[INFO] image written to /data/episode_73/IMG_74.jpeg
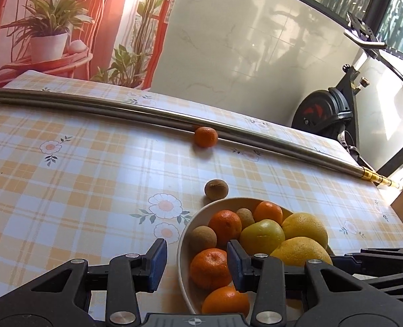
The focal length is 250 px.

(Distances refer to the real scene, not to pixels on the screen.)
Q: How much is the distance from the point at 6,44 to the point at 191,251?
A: 26.2 in
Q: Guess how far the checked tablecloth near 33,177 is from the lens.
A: 9.5 in
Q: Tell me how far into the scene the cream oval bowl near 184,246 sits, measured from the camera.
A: 8.2 in
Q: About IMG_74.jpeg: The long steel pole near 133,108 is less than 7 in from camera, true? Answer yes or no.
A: no
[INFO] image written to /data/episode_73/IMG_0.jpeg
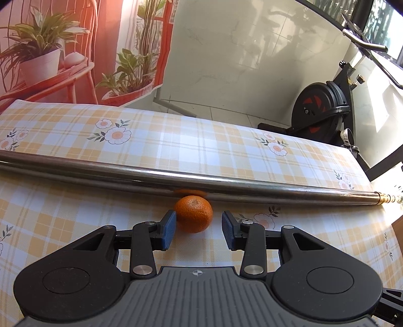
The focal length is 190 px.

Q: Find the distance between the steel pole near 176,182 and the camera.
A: 7.4 in
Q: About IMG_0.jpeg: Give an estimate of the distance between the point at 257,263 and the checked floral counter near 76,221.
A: 6.8 in
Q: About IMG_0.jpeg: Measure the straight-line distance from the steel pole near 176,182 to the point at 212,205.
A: 2.0 in
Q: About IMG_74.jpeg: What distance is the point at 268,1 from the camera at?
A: 47.3 in
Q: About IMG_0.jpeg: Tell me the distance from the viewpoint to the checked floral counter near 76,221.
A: 6.1 in
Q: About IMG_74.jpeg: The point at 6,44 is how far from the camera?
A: 17.1 in
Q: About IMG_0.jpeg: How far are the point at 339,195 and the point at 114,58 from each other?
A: 32.0 in
